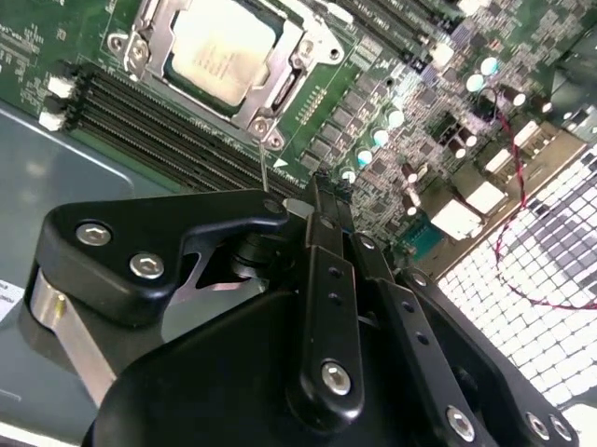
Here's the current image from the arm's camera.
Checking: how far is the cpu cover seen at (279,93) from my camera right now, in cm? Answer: 19.0 cm.
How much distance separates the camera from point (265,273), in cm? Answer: 11.0 cm.
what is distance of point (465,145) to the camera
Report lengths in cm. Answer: 19.9 cm.
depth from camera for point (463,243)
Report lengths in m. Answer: 0.207 m.
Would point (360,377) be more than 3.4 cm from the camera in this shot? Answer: Yes.
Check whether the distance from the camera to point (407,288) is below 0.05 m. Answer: No.
